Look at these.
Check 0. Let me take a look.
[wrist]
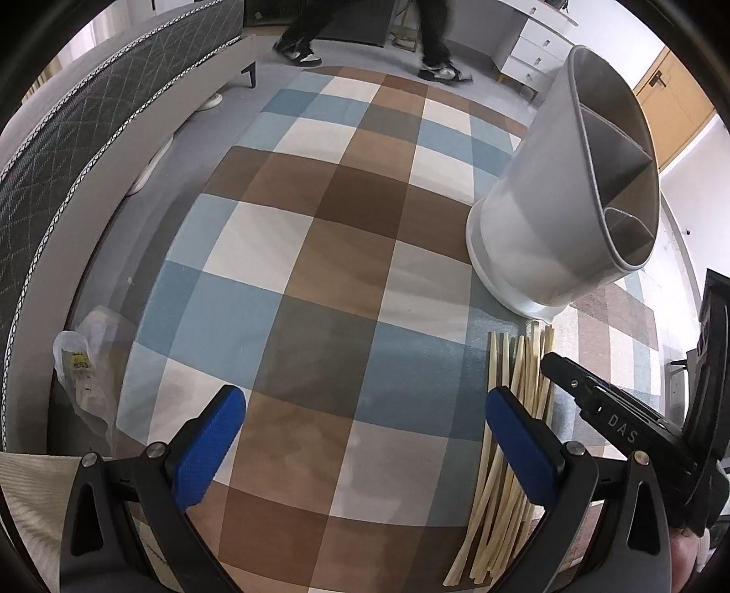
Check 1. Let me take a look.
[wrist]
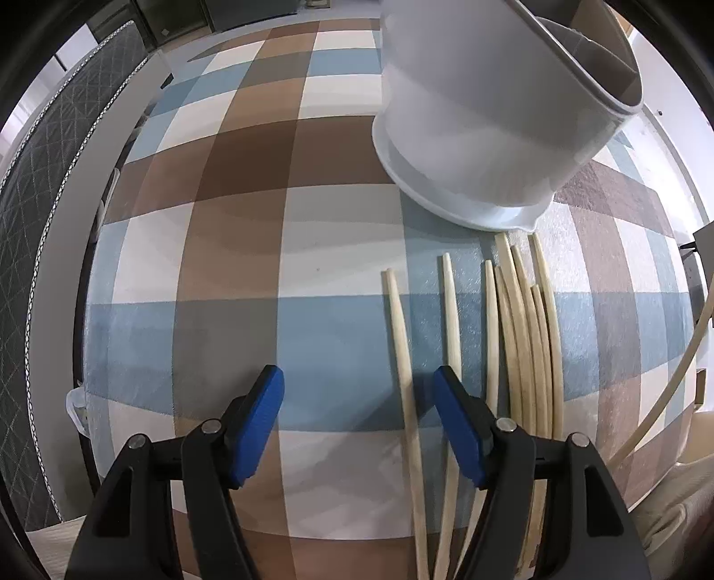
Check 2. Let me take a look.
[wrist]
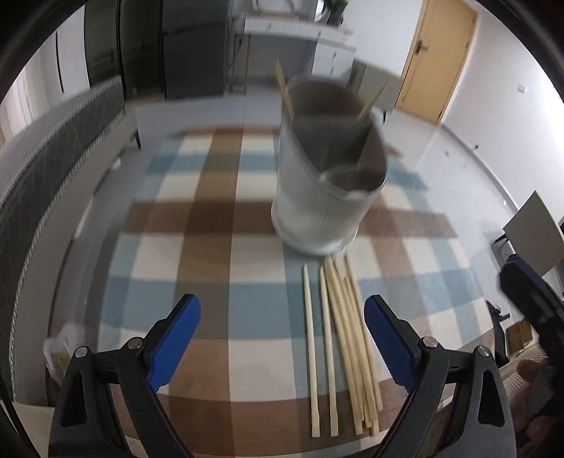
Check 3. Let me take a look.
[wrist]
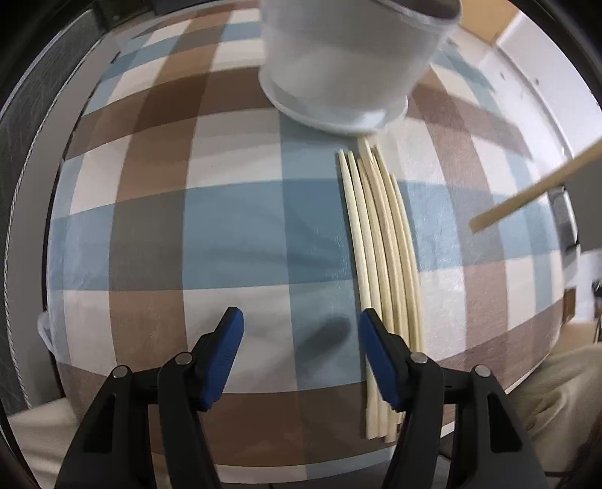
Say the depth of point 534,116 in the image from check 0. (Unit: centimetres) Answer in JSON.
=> {"result_cm": 110.1}
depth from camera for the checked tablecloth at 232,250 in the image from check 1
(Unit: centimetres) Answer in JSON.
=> {"result_cm": 14.1}
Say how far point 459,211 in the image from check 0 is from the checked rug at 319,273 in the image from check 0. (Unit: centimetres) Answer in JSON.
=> {"result_cm": 14.9}
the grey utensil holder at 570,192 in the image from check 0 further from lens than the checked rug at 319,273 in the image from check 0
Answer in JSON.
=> {"result": false}
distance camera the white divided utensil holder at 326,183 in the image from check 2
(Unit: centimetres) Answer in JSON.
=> {"result_cm": 15.2}
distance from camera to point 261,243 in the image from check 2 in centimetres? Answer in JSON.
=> {"result_cm": 25.4}
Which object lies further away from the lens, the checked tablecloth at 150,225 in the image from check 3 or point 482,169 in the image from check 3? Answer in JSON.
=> {"result": "point 482,169 in the image from check 3"}
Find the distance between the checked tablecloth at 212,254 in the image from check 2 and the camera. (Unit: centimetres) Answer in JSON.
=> {"result_cm": 23.7}
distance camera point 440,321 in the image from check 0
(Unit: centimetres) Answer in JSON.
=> {"result_cm": 21.2}
